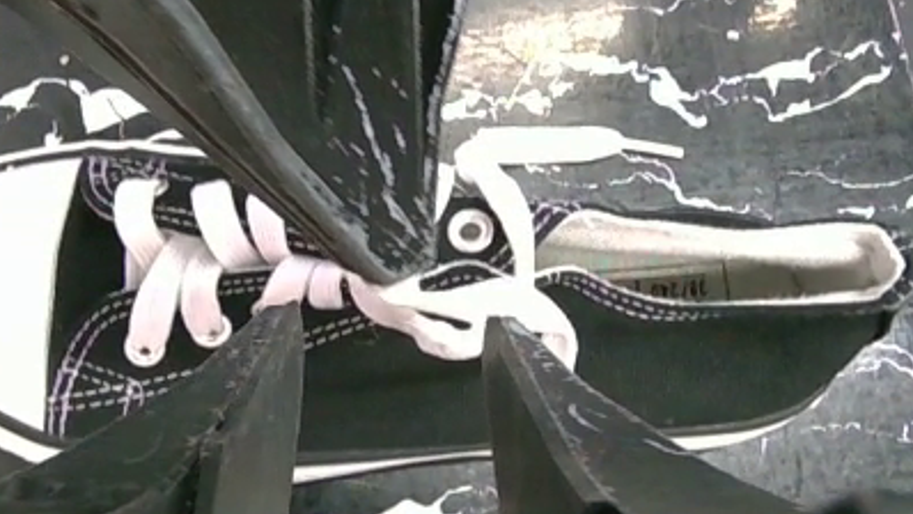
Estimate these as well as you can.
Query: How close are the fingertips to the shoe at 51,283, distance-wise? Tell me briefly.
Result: Estimated at 11.1 centimeters.
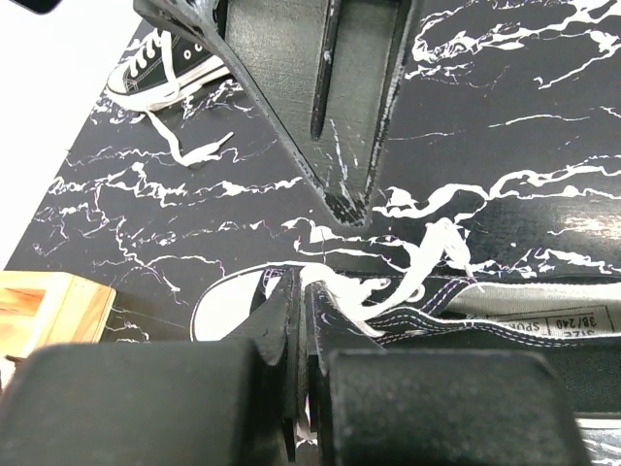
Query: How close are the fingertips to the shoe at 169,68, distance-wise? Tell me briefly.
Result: Estimated at 37.4 centimeters.
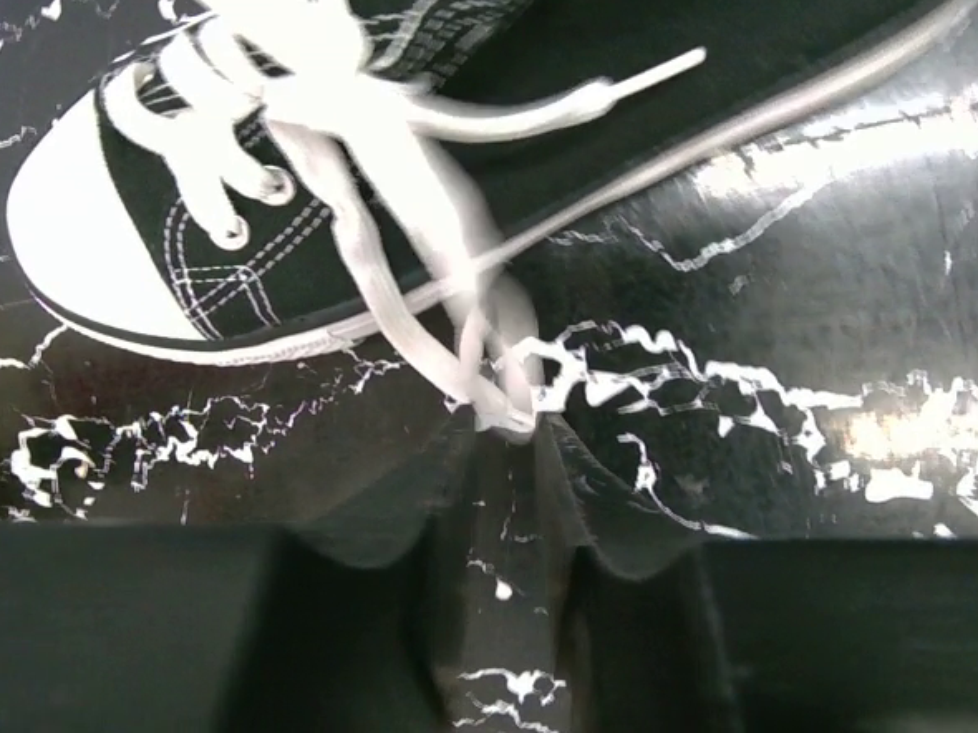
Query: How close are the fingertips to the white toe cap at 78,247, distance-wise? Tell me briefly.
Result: Estimated at 12.2 centimeters.
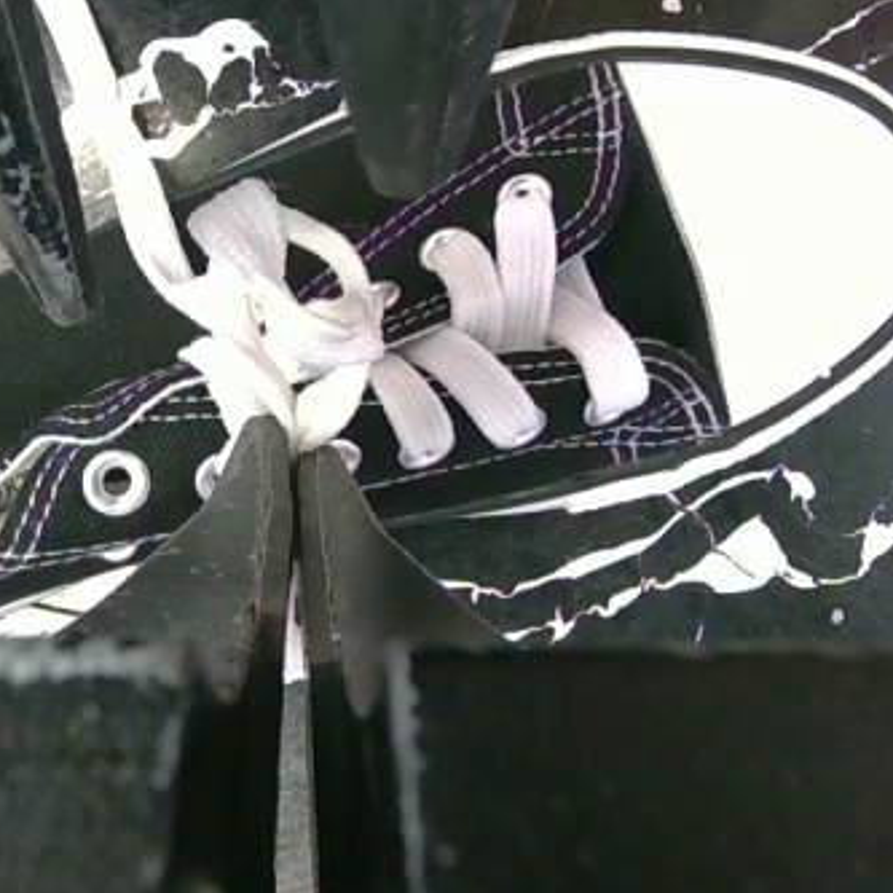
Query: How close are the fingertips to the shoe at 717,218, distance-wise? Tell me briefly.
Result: Estimated at 8.9 centimeters.
